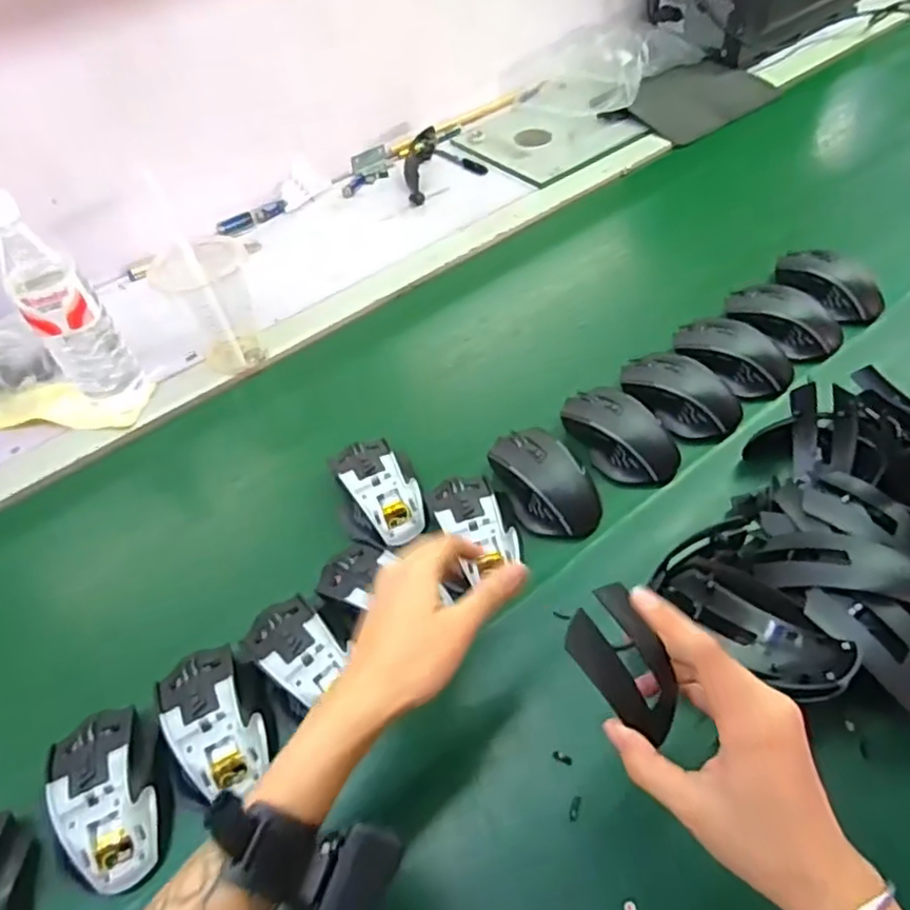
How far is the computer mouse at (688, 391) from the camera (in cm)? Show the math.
Edge pixels: (637, 358), (726, 437)
Real span ~ 11.4 cm
Span in the image = sqrt((726 - 637)**2 + (437 - 358)**2) = 119 px
Focal length ~ 670 px
Distance = focal length * real span / span in the image = 670 * 11.4 / 119 = 64.2 cm
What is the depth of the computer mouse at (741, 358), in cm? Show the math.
Edge pixels: (685, 325), (782, 393)
Real span ~ 11.8 cm
Span in the image = sqrt((782 - 685)**2 + (393 - 325)**2) = 118 px
Distance = focal length * real span / span in the image = 670 * 11.8 / 118 = 67.0 cm
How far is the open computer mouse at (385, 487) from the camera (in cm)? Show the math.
Edge pixels: (360, 442), (402, 547)
Real span ~ 10.1 cm
Span in the image = sqrt((402 - 360)**2 + (547 - 442)**2) = 113 px
Distance = focal length * real span / span in the image = 670 * 10.1 / 113 = 59.9 cm
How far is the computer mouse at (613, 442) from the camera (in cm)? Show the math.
Edge pixels: (586, 391), (661, 485)
Real span ~ 11.1 cm
Span in the image = sqrt((661 - 586)**2 + (485 - 391)**2) = 120 px
Distance = focal length * real span / span in the image = 670 * 11.1 / 120 = 62.0 cm
